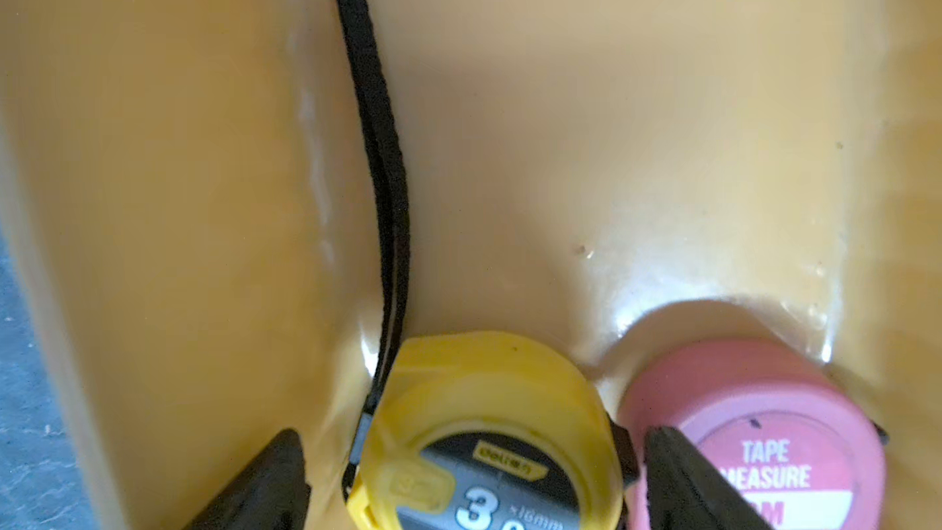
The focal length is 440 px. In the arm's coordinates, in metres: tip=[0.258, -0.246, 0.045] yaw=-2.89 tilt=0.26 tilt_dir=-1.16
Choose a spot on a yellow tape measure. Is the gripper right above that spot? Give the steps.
Yellow tape measure: at (490, 468)
Spot straight below the gripper: (469, 458)
Offset right in the picture ~ 0.005 m
Offset up in the picture ~ -0.001 m
Picture right, in the arm's axes = (cos(yaw), sin(yaw)) = (cos(-2.89), sin(-2.89)) = (-0.969, -0.249)
Picture up, in the arm's axes = (-sin(yaw), cos(yaw)) = (0.249, -0.969)
Move = offset right * picture right + offset up * picture up = 0.005 * (-0.969, -0.249) + (-0.001) * (0.249, -0.969) = (-0.005, 0.000) m
Goal = tip + move = (0.258, -0.246) + (-0.005, 0.000) = (0.253, -0.246) m
Length of the move = sqrt((-0.005)**2 + 0.000**2) = 0.005 m
Lined up (within 0.02 m)? 0.005 < 0.02, so yes
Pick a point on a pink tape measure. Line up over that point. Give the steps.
Pink tape measure: at (778, 461)
Spot straight below the gripper: (469, 458)
Offset right in the picture ~ 0.069 m
Offset up in the picture ~ -0.004 m
Picture right, in the arm's axes = (cos(yaw), sin(yaw)) = (cos(-2.89), sin(-2.89)) = (-0.969, -0.249)
Picture up, in the arm's axes = (-sin(yaw), cos(yaw)) = (0.249, -0.969)
Move = offset right * picture right + offset up * picture up = 0.069 * (-0.969, -0.249) + (-0.004) * (0.249, -0.969) = (-0.068, -0.013) m
Goal = tip + move = (0.258, -0.246) + (-0.068, -0.013) = (0.190, -0.259) m
Length of the move = sqrt((-0.068)**2 + (-0.013)**2) = 0.069 m
Lined up to begin with (within 0.02 m)? 0.069 >= 0.02, so no
